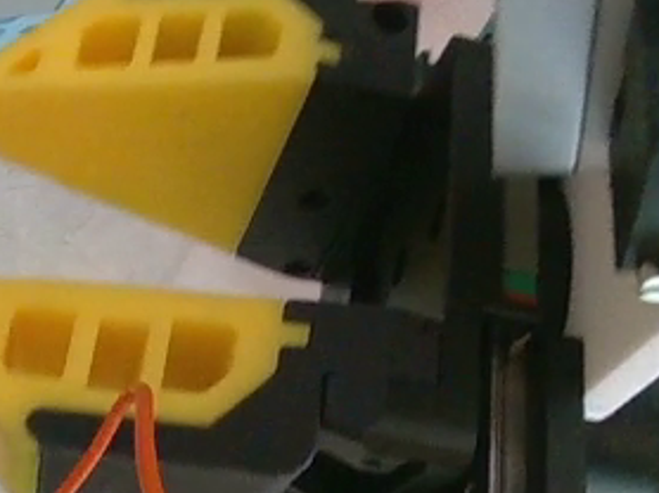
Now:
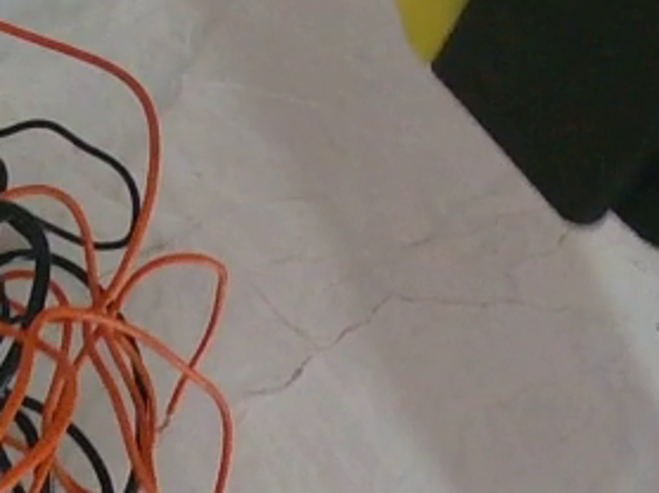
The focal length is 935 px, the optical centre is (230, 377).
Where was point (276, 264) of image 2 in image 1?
hidden
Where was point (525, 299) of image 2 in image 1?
hidden
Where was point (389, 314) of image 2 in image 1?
hidden
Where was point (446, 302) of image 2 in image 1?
hidden
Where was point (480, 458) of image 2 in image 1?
out of view
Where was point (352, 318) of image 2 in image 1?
hidden
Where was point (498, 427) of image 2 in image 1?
hidden
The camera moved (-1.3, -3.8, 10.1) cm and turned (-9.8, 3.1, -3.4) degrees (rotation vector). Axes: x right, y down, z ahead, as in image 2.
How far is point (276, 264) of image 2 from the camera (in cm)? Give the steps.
In image 1: hidden, so can't triangulate
Estimated depth ≈ 25.8 cm
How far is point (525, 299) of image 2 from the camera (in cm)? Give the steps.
In image 1: hidden, so can't triangulate
Estimated depth ≈ 32.2 cm
